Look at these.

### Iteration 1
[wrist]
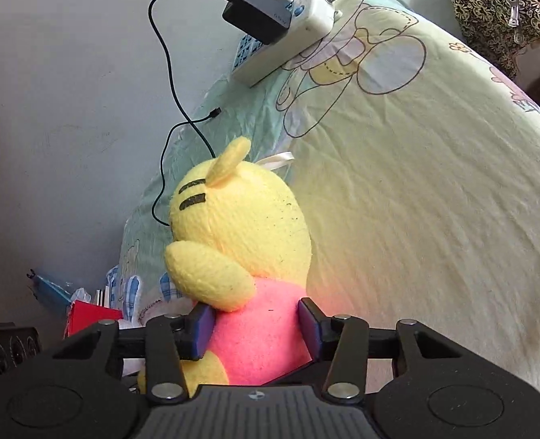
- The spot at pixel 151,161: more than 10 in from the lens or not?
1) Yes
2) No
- 1
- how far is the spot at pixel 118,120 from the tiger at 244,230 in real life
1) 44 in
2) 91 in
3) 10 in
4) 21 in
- 4

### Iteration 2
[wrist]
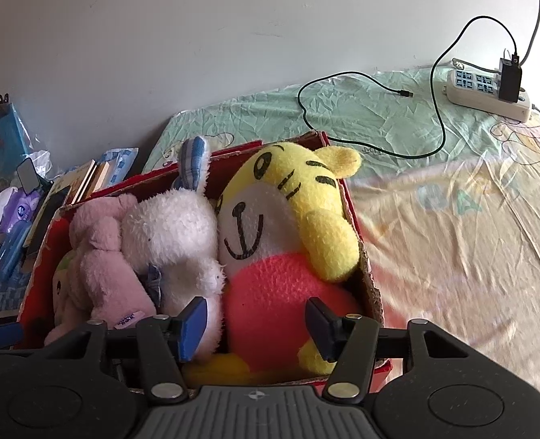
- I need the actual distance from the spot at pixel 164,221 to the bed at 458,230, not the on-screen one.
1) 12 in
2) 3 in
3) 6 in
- 1
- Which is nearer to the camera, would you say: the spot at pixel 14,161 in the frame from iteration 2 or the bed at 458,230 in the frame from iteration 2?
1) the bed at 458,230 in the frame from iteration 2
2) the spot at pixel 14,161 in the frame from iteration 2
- 1
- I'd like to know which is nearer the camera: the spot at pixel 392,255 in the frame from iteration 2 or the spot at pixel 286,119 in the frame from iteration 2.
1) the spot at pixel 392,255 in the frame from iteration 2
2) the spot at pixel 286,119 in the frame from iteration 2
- 1
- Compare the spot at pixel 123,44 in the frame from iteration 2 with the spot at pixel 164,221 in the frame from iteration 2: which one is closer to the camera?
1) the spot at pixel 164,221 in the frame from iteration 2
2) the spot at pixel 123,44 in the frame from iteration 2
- 1
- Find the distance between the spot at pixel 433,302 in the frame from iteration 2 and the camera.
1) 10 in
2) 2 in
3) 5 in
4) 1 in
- 1
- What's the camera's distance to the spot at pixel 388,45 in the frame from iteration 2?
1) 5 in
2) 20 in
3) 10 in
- 2
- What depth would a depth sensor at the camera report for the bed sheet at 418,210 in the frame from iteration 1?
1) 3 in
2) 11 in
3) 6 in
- 3
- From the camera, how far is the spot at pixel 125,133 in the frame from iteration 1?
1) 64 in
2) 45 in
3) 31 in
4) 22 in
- 4
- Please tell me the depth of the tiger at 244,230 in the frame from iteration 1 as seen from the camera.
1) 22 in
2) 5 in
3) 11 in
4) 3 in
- 2
